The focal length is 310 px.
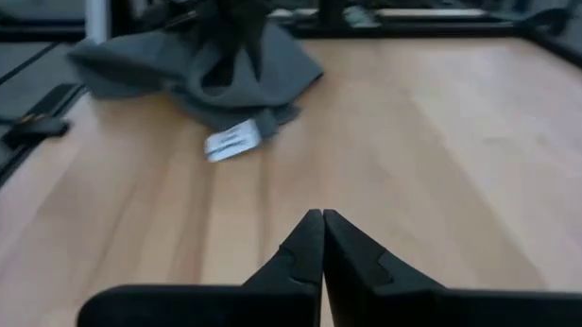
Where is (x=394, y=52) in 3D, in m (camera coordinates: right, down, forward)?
(0.170, -0.182, 0.501)

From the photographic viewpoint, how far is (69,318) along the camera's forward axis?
18.1cm

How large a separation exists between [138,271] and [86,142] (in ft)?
0.600

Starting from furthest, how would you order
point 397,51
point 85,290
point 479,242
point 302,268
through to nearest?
point 397,51
point 479,242
point 85,290
point 302,268

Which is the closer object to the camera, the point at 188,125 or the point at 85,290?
the point at 85,290

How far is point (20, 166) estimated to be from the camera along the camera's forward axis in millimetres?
288

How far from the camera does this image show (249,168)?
0.289 metres

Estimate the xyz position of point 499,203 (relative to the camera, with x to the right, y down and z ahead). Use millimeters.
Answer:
(177, 34, 256)

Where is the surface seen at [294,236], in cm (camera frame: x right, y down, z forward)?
(0.1, 1.9, 8.0)

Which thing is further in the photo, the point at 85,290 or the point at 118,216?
the point at 118,216

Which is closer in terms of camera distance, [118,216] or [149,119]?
[118,216]

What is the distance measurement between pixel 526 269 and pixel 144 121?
0.378 metres

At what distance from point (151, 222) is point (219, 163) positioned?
0.082 m

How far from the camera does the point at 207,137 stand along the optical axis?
1.065 feet

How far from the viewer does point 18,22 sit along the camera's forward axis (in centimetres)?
49.8

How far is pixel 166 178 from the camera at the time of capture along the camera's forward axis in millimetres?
278

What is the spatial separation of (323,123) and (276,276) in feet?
0.969

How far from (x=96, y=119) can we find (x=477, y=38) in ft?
2.046

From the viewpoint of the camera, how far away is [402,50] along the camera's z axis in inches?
19.87

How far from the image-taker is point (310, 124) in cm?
34.3

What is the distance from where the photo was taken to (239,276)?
205mm

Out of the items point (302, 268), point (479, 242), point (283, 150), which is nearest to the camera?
point (302, 268)

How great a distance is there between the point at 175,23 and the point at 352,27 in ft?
1.053
